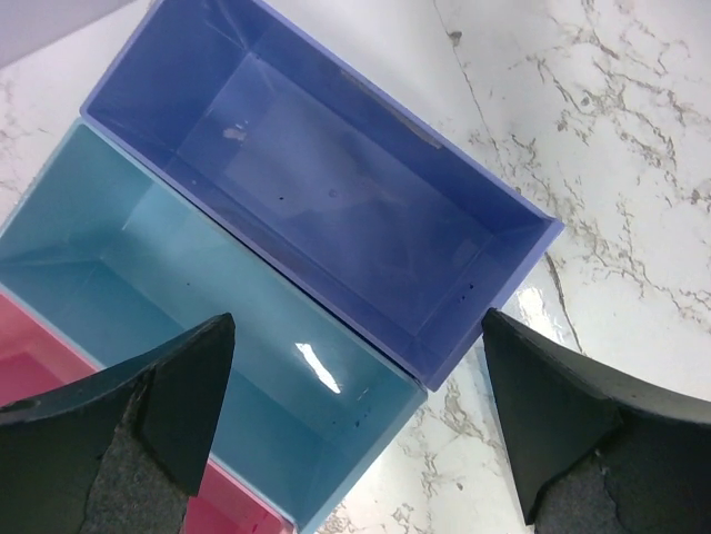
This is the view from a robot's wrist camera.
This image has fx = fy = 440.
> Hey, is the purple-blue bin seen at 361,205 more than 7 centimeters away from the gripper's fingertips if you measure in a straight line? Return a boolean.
true
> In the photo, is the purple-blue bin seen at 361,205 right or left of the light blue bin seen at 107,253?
right
